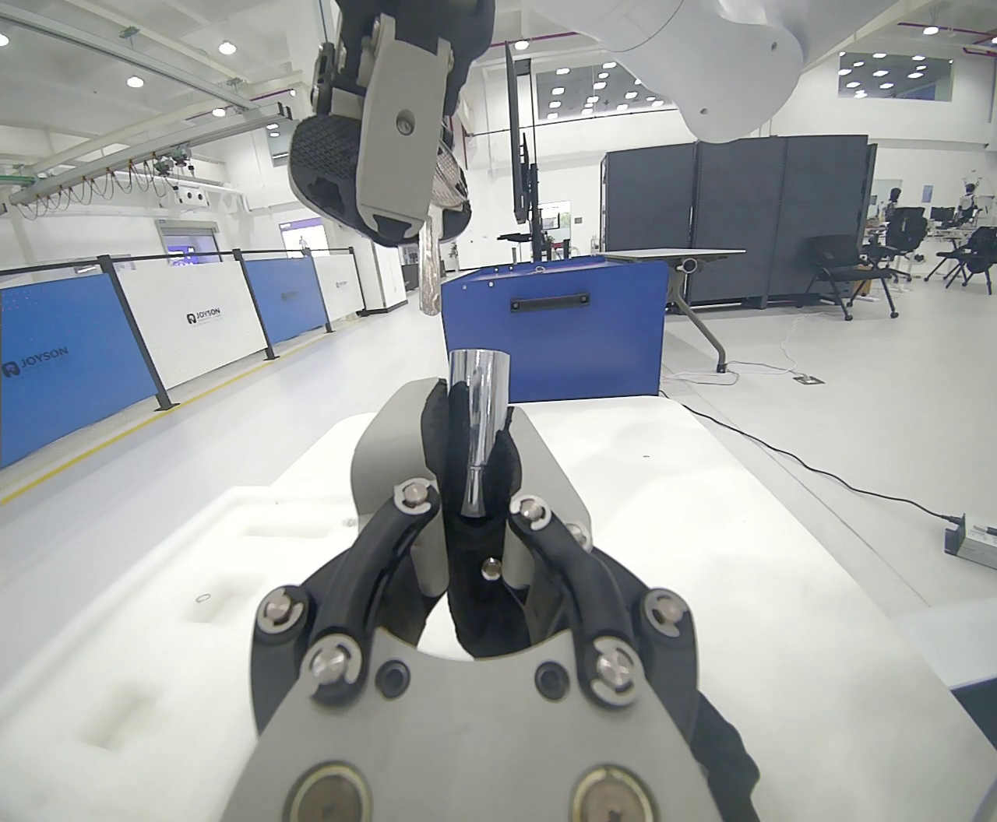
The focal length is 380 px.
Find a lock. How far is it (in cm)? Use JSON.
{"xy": [479, 390], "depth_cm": 11.0}
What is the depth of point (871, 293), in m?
3.802
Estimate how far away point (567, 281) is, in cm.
66.1
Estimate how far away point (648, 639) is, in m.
0.066
